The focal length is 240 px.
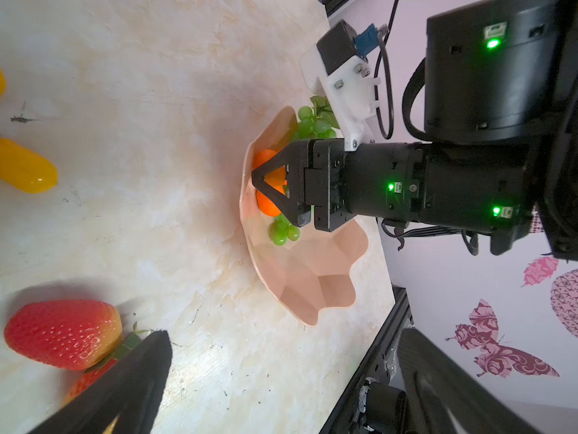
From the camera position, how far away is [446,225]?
16.5cm

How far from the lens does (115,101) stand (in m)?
0.21

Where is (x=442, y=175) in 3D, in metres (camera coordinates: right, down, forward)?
(0.098, -0.025, 0.158)

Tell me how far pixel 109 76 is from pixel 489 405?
29.9cm

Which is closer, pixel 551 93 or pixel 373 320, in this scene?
pixel 551 93

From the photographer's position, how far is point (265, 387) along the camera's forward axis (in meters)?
0.29

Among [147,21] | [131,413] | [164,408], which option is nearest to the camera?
[131,413]

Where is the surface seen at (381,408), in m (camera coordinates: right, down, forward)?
(0.147, 0.286, 0.403)

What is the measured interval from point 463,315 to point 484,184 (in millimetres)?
617

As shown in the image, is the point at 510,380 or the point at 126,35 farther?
the point at 510,380

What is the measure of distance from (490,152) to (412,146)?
0.04 meters

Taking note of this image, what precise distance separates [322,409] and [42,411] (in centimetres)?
32.7

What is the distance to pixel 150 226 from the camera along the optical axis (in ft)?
0.71

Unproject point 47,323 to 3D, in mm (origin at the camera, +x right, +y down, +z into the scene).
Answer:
(-148, 61, 146)

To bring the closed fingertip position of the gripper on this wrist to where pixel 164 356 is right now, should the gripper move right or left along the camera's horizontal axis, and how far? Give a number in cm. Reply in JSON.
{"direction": "left", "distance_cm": 4.6}

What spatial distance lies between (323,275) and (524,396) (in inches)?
24.09

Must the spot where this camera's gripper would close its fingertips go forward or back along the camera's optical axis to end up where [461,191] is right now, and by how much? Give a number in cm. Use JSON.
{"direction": "forward", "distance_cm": 5.6}

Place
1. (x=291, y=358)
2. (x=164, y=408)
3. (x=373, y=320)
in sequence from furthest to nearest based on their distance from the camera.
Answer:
(x=373, y=320) > (x=291, y=358) > (x=164, y=408)

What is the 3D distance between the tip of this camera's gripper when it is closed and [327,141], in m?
0.13

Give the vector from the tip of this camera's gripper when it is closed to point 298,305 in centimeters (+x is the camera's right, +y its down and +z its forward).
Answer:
(1.4, 4.6, 18.1)

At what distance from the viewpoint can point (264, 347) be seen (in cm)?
29.9

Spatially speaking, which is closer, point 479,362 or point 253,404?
point 253,404

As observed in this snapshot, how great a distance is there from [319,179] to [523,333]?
66.8 centimetres

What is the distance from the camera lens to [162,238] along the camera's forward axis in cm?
22.3

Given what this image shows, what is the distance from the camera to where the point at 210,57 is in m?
0.29

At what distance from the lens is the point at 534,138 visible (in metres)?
0.13

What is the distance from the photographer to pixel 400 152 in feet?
0.58
